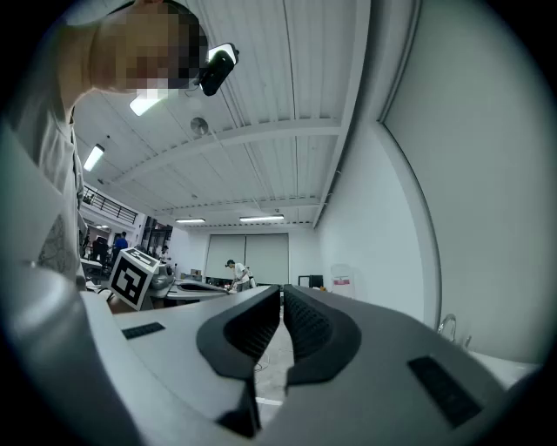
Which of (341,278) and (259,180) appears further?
(259,180)

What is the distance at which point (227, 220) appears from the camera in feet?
15.372

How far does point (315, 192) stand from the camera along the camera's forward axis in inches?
114.47

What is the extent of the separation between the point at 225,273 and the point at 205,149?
15.150 ft

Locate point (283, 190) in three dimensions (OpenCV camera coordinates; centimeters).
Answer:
(6.9, -68.5, 284.8)

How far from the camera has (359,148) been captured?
1268 mm

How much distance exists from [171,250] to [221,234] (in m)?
2.702

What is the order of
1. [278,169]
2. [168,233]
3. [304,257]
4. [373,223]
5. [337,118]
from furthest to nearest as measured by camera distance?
1. [168,233]
2. [304,257]
3. [278,169]
4. [337,118]
5. [373,223]

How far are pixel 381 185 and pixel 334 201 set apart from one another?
4.985 feet

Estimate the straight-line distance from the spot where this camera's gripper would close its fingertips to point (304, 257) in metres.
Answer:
4.663

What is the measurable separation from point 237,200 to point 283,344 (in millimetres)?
3211

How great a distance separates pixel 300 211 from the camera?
12.770 feet

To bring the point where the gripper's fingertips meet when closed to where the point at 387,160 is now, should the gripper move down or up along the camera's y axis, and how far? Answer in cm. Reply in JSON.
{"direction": "up", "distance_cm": 53.4}

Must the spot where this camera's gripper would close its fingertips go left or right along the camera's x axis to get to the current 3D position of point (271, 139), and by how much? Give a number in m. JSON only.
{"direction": "left", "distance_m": 0.119}

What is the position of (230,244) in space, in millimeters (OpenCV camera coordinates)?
(-2003, 918, 5057)

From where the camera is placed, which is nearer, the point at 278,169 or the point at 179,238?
the point at 278,169

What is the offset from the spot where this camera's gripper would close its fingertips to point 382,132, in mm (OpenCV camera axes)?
(949, -869, 788)

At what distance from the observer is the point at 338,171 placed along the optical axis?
194.9cm

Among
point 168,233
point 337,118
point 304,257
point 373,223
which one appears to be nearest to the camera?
point 373,223

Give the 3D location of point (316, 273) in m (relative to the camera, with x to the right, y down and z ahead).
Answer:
(1.250, 1.783, 4.295)

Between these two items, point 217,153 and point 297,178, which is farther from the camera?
point 297,178

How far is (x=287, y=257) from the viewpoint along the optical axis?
4.683 metres

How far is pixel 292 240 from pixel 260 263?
1466 mm

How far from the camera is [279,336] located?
1.931m

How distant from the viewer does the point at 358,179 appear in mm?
1404

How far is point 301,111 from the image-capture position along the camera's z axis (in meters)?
1.270

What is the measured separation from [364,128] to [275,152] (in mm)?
1249
